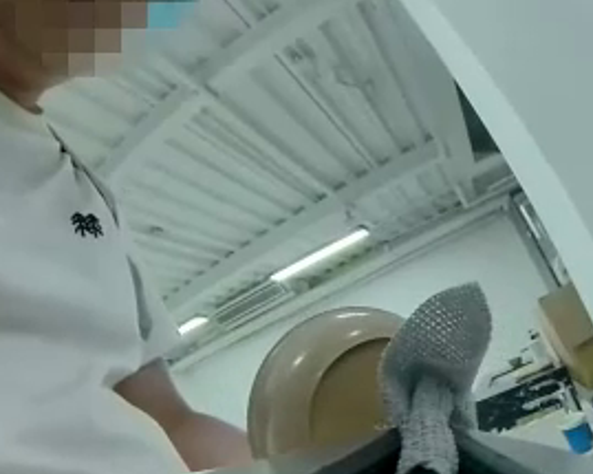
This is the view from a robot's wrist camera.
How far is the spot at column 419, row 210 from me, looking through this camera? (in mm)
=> 3393
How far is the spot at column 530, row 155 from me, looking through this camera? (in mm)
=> 403
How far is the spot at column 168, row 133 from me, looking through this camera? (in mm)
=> 2010
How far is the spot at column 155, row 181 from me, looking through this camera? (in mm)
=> 2508
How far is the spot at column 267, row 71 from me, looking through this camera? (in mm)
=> 1907
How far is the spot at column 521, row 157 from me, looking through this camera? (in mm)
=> 455
